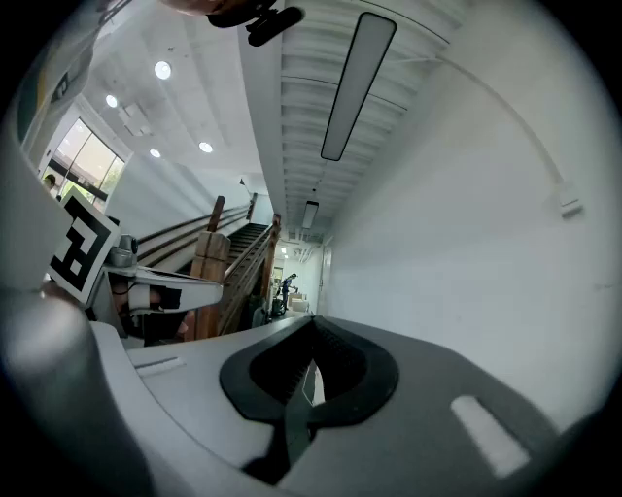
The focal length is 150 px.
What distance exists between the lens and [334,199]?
2.673 metres

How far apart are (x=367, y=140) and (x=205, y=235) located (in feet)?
5.691

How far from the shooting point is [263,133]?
1204 mm

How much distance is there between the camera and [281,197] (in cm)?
261.5

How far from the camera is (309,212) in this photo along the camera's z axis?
2552 mm

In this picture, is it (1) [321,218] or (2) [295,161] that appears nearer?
(2) [295,161]

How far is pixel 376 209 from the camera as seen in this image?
1.452 meters

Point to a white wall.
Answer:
(467, 243)

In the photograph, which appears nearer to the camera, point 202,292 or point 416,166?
point 202,292

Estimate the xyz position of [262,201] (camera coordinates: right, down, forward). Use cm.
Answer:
(-206.9, -184.4, 567.8)

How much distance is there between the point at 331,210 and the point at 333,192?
2.222 ft

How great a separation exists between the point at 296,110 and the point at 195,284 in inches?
65.59

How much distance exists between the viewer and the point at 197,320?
67.9 cm

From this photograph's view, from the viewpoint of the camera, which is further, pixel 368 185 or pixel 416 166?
pixel 368 185

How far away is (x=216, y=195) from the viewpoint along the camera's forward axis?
3.024 metres

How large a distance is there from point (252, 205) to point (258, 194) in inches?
24.35

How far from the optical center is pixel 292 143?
1.513 m

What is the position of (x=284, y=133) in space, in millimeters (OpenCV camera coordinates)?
(-327, -1262, 1386)
